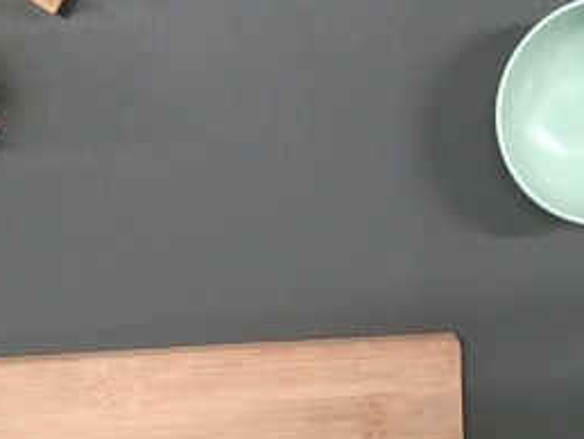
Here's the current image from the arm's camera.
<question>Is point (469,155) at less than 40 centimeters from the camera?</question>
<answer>no</answer>
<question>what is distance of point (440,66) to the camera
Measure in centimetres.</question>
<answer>around 56.4 centimeters</answer>
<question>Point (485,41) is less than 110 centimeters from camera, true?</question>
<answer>yes</answer>
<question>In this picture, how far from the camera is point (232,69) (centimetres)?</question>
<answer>around 56.6 centimeters</answer>
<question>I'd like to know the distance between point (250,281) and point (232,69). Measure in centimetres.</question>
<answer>around 13.9 centimeters</answer>
